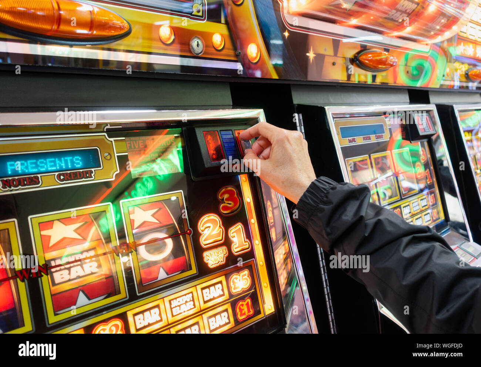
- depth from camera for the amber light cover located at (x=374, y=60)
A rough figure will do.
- 49 inches
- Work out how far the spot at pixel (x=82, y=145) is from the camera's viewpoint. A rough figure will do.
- 30 inches
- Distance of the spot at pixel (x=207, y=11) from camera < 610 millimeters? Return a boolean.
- false
